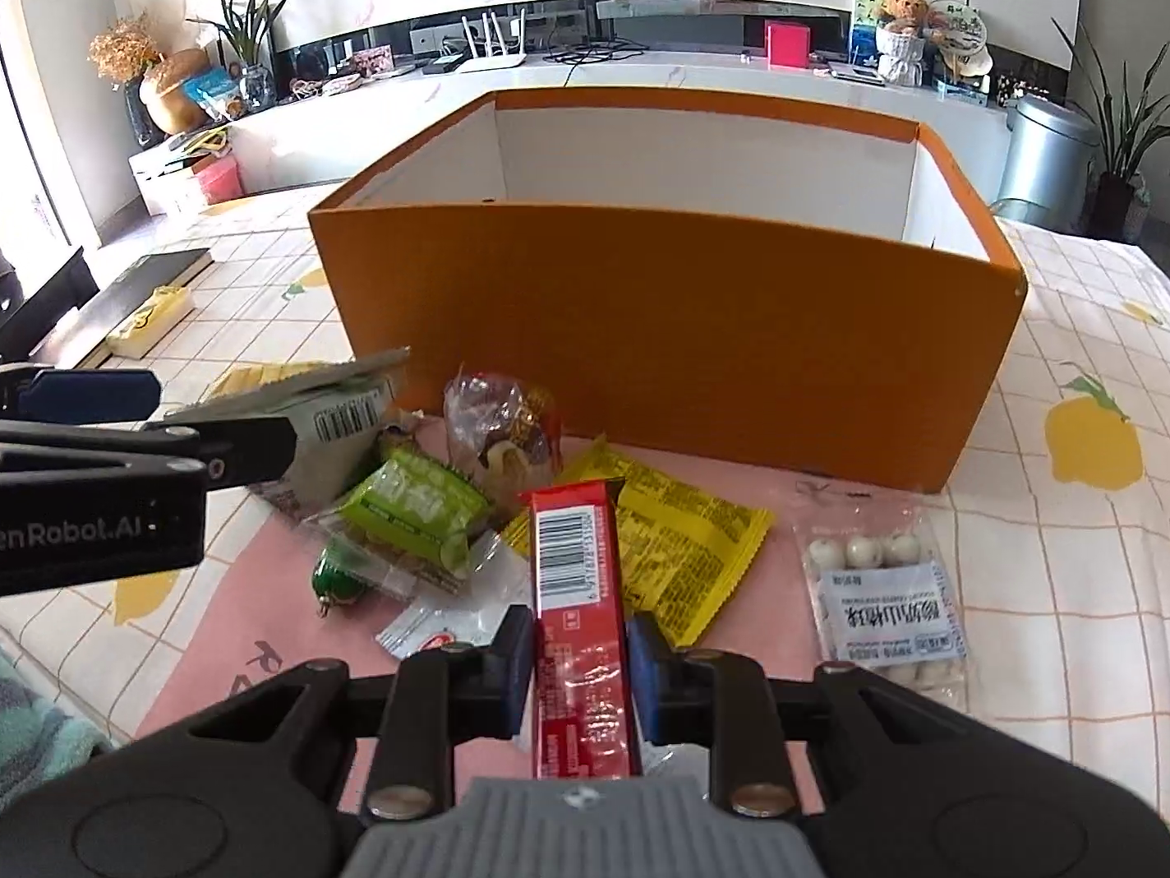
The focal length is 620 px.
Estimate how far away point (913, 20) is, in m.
1.156
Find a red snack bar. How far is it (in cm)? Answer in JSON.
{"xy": [581, 657], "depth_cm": 13.7}
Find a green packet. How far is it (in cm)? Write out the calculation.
Position in the image: (412, 505)
Edge pixels: (365, 479), (470, 534)
Apparent size = sqrt((470 - 365)^2 + (534 - 479)^2) = 119 px
Actual size: about 4.3 cm
Distance = focal length * actual size / apparent size = 620 * 4.3 / 119 = 22.4 cm
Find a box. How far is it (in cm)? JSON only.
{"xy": [717, 274], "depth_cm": 20.7}
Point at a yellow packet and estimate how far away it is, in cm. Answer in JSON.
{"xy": [690, 546], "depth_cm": 23.1}
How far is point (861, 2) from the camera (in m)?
1.220
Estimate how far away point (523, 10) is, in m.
1.410
